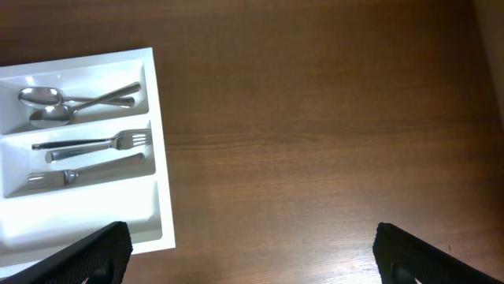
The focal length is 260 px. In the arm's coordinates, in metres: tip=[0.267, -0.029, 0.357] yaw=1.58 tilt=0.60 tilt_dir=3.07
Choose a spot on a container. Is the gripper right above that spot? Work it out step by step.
Container: pixel (156, 142)
Going straight down, the gripper lands at: (238, 194)
Offset right in the image ≈ -0.136 m
Offset up in the image ≈ 0.084 m
Image right, in the arm's axes = (cos(yaw), sin(yaw)) = (cos(1.58), sin(1.58)) = (-0.009, 1.000)
Image up, in the arm's axes = (-sin(yaw), cos(yaw)) = (-1.000, -0.009)
Move = offset right × image right + offset up × image up = -0.136 × (-0.009, 1.000) + 0.084 × (-1.000, -0.009) = (-0.083, -0.137) m
Target = tip + move = (0.267, -0.029) + (-0.083, -0.137) = (0.184, -0.166) m
Distance to move = √((-0.083)² + (-0.137)²) = 0.160 m
Lined up (within 0.02 m)? 0.160 ≥ 0.02, so no
